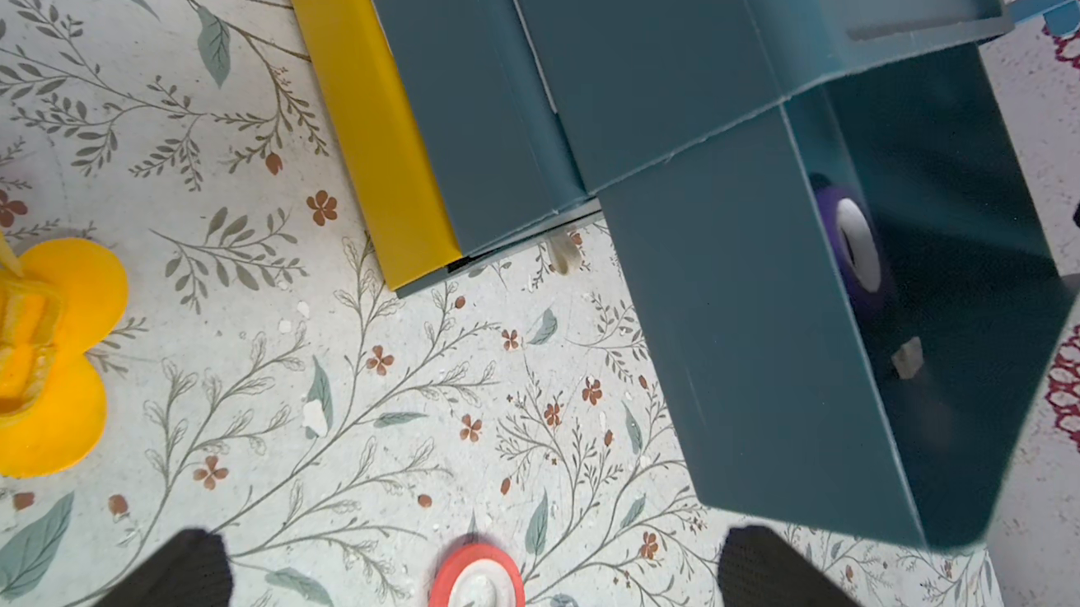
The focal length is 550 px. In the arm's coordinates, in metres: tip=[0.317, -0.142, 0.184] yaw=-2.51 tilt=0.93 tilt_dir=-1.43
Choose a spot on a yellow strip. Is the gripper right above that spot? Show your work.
Yellow strip: at (354, 64)
Spot straight below the gripper: (267, 486)
Offset right in the image ≈ 0.008 m
Offset up in the image ≈ 0.170 m
Image right, in the arm's axes = (cos(yaw), sin(yaw)) = (cos(-2.51), sin(-2.51)) = (-0.807, -0.590)
Image up, in the arm's axes = (-sin(yaw), cos(yaw)) = (0.590, -0.807)
Move = offset right * image right + offset up * image up = 0.008 * (-0.807, -0.590) + 0.170 * (0.590, -0.807) = (0.094, -0.142) m
Target = tip + move = (0.317, -0.142) + (0.094, -0.142) = (0.411, -0.284) m
Length of the move = sqrt(0.094^2 + (-0.142)^2) = 0.170 m
Lined up (within 0.02 m)? 0.170 >= 0.02, so no
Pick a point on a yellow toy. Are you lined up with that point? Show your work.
Yellow toy: at (19, 410)
Spot straight below the gripper: (267, 486)
Offset right in the image ≈ -0.088 m
Offset up in the image ≈ 0.027 m
Image right, in the arm's axes = (cos(yaw), sin(yaw)) = (cos(-2.51), sin(-2.51)) = (-0.807, -0.590)
Image up, in the arm's axes = (-sin(yaw), cos(yaw)) = (0.590, -0.807)
Move = offset right * image right + offset up * image up = -0.088 * (-0.807, -0.590) + 0.027 * (0.590, -0.807) = (0.087, 0.030) m
Target = tip + move = (0.317, -0.142) + (0.087, 0.030) = (0.404, -0.112) m
Length of the move = sqrt(0.087^2 + 0.030^2) = 0.092 m
Lined up (within 0.02 m)? 0.092 >= 0.02, so no
